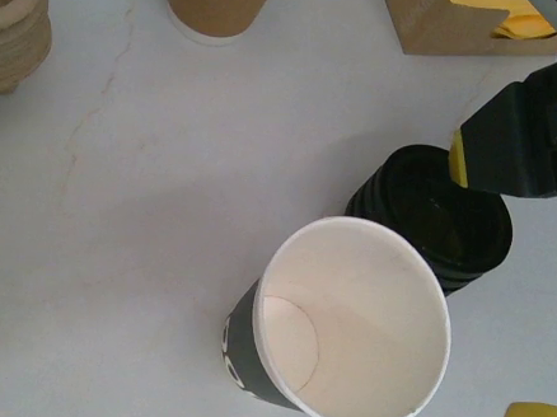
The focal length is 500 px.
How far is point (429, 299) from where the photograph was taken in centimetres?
22.4

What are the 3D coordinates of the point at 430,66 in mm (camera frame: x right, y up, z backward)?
(126, 118, -437)

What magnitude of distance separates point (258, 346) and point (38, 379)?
13.2cm

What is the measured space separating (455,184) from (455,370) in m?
0.124

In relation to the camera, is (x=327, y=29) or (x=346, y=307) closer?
(x=346, y=307)

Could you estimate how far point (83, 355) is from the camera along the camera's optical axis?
258 mm

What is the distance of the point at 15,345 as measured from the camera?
9.76 inches

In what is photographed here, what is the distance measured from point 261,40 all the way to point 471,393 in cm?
29.1

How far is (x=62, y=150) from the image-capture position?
29.6 centimetres

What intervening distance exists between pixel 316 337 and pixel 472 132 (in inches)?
5.87

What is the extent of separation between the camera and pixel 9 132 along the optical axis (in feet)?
0.946

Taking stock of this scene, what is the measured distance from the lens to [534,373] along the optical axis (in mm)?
361

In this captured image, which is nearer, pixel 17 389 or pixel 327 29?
pixel 17 389

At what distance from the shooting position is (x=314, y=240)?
0.736ft

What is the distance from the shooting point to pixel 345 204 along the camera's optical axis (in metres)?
0.355

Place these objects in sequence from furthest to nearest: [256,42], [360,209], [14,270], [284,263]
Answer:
1. [256,42]
2. [360,209]
3. [14,270]
4. [284,263]

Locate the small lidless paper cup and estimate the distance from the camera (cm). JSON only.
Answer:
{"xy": [351, 322], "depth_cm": 27.1}

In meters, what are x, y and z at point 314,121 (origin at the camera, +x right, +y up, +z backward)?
(0.026, 0.063, -0.372)
